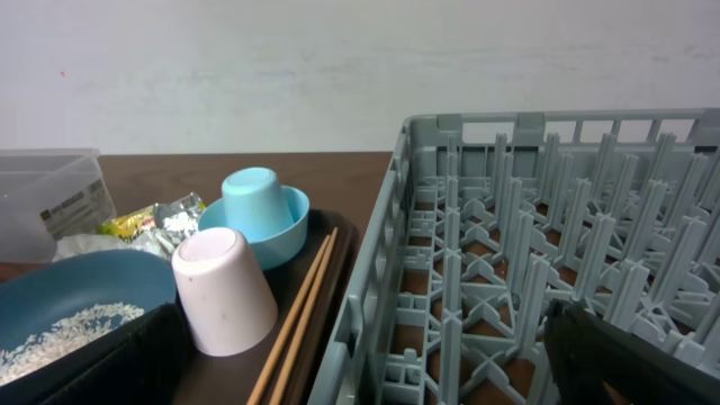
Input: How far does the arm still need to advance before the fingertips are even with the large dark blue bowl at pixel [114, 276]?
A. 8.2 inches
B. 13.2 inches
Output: A.
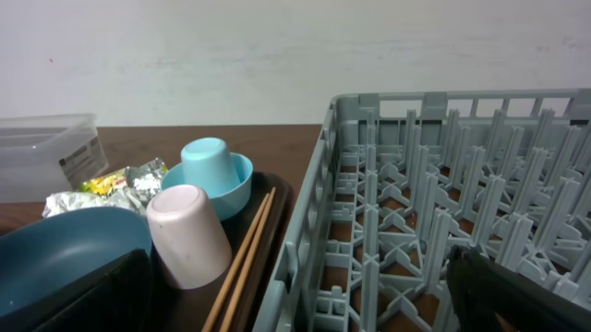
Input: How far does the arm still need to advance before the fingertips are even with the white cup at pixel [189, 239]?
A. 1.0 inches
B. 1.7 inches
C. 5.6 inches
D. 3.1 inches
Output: C.
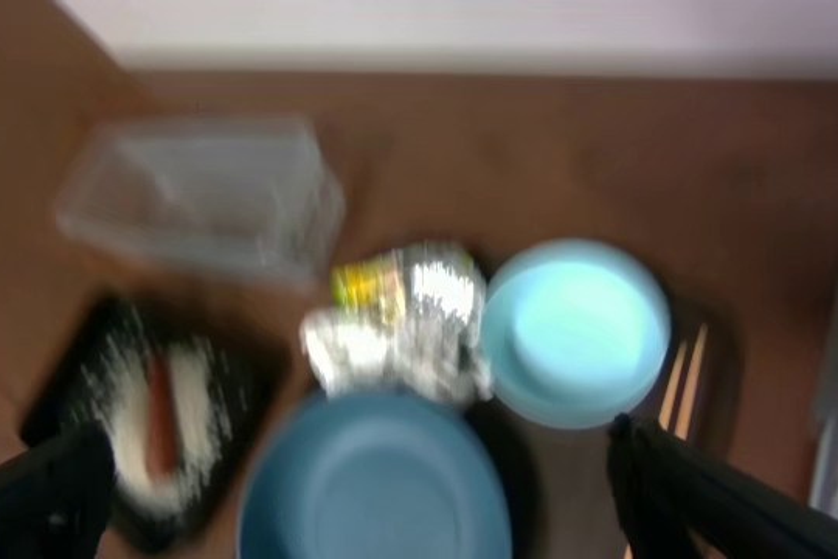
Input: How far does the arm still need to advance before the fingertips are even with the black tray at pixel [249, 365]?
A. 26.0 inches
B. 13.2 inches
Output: B.
